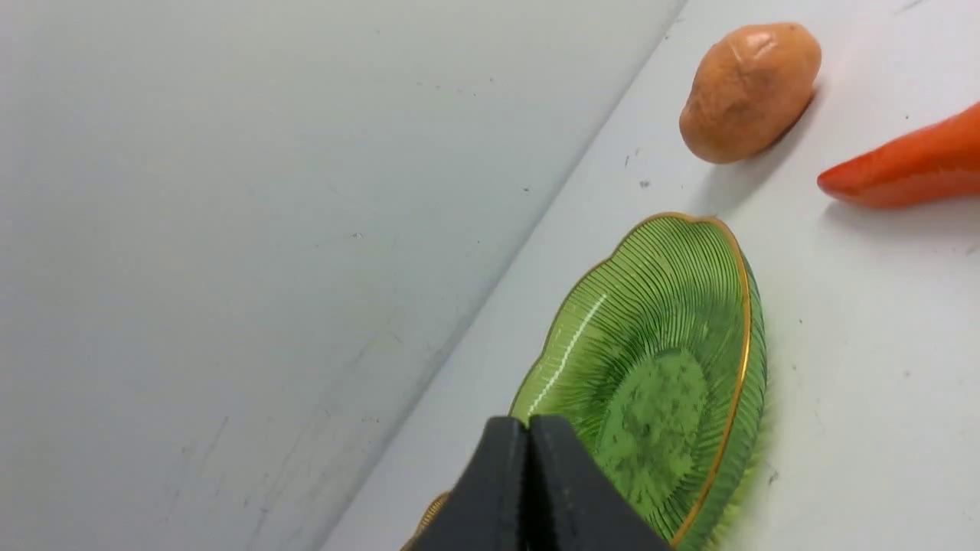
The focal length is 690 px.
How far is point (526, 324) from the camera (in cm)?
68.8
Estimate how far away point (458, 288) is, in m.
0.863
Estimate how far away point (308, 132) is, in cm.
74.0
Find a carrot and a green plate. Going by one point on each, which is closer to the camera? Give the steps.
Carrot: at (920, 171), depth ~ 27.6 cm
Green plate: at (648, 372), depth ~ 43.7 cm
Compare the depths: 27.6 < 43.7
Answer: carrot
